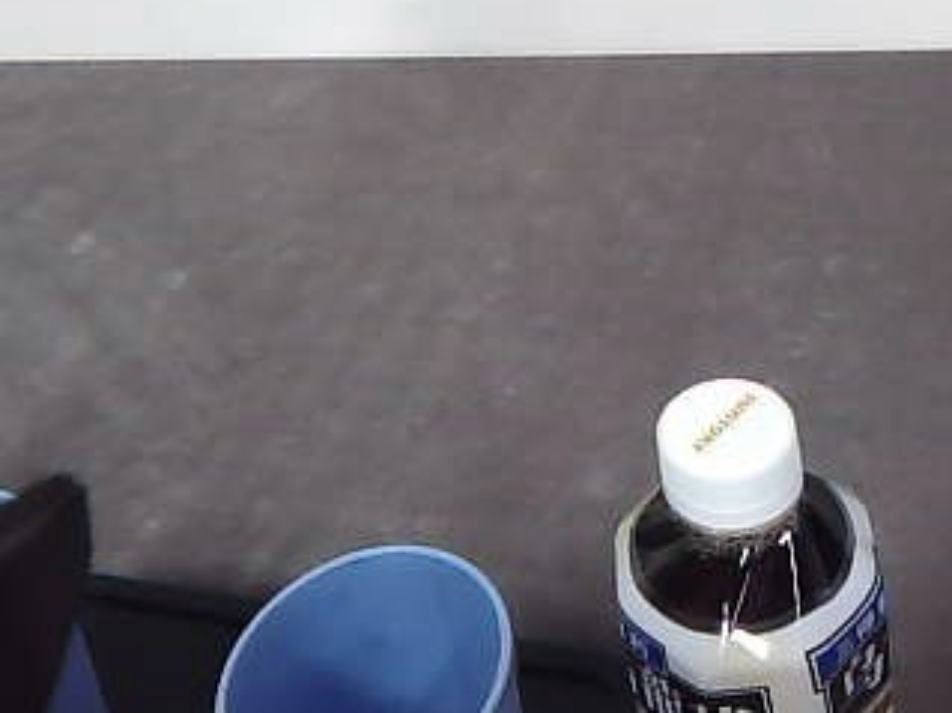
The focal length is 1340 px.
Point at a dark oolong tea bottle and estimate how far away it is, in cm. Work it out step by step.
Position in the image: (756, 657)
Endpoints: (625, 669), (891, 632)
Span in the image = sqrt((891 - 625)**2 + (669 - 632)**2) = 269 px
Physical span ~ 6.1 cm
Depth = focal length * physical span / span in the image = 1340 * 6.1 / 269 = 30.4 cm
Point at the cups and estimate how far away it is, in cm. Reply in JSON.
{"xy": [386, 708], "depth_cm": 42.4}
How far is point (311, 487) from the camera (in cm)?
57.4
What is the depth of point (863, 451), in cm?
54.0
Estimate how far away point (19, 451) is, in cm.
62.2
